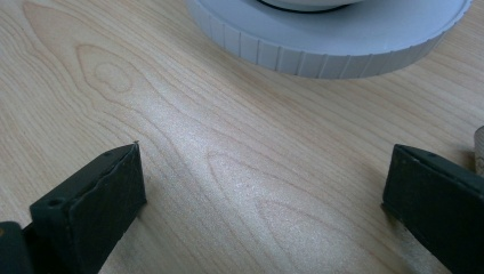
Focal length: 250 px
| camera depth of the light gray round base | 11.4 centimeters |
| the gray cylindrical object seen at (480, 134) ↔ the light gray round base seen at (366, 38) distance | 6.0 centimeters |
